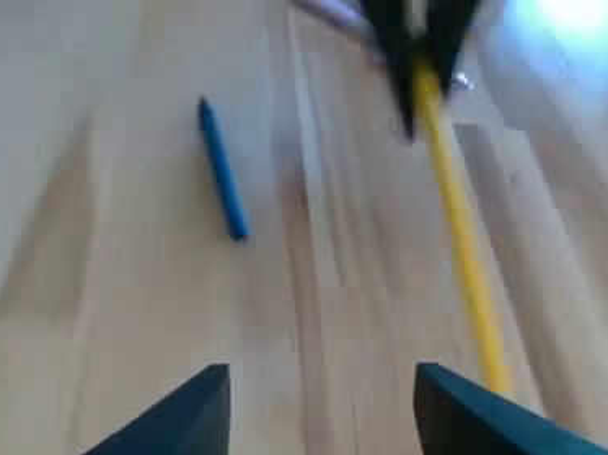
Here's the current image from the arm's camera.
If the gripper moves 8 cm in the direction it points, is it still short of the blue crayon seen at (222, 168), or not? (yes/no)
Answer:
Yes.
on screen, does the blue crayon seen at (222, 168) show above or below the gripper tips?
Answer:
Above.
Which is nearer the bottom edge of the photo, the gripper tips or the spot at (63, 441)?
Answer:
The spot at (63, 441).
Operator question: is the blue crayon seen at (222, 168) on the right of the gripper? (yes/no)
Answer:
No.
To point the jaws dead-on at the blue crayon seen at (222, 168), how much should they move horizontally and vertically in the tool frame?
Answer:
Left: 3.7 cm and up: 2.5 cm.
